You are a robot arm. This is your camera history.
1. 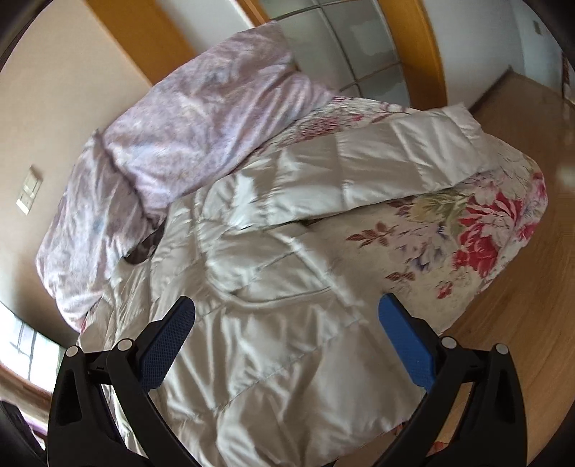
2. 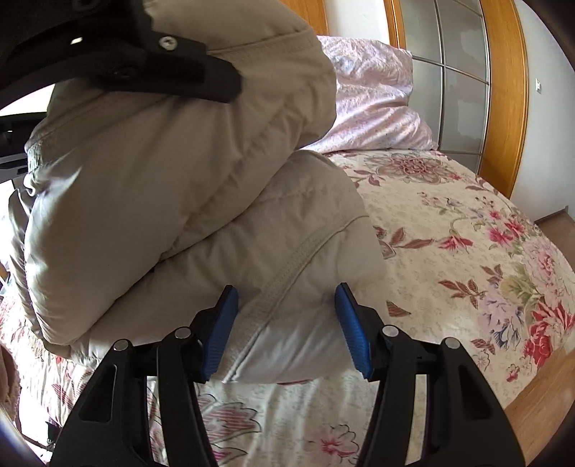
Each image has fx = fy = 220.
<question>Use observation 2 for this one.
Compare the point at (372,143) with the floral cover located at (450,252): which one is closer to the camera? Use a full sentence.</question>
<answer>Out of the point at (372,143) and the floral cover located at (450,252), closest to the camera is the floral cover located at (450,252).</answer>
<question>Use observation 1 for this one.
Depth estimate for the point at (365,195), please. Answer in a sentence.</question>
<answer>The distance from the camera to the point at (365,195) comes out to 23.4 centimetres.</answer>
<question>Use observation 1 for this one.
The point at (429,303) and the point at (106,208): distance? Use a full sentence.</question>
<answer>The direct distance between the point at (429,303) and the point at (106,208) works out to 68.1 centimetres.</answer>
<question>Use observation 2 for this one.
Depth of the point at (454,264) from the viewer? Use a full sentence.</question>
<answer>The distance from the camera to the point at (454,264) is 17.5 centimetres.</answer>
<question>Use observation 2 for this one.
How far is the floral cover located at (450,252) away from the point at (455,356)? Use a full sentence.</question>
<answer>Going straight from the floral cover located at (450,252) to the point at (455,356) covers 18.1 centimetres.</answer>
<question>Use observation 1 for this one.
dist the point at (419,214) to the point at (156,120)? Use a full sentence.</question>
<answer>The distance of the point at (419,214) from the point at (156,120) is about 56.8 centimetres.</answer>
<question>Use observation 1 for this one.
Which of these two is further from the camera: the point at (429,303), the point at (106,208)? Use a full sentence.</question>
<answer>When the point at (429,303) and the point at (106,208) are compared by camera distance, the farther is the point at (106,208).</answer>
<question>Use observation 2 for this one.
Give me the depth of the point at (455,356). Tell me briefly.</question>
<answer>The point at (455,356) is at a depth of 5.1 centimetres.</answer>
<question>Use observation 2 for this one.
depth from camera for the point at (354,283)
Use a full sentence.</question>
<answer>The camera is separated from the point at (354,283) by 11.4 centimetres.</answer>
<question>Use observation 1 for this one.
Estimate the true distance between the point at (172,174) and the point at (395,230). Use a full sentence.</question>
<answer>The estimated distance from the point at (395,230) to the point at (172,174) is 48.8 centimetres.</answer>
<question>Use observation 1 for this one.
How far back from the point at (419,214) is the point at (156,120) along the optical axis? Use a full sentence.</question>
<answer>How much farther the point at (156,120) is than the point at (419,214) from the camera: 20.4 centimetres.</answer>
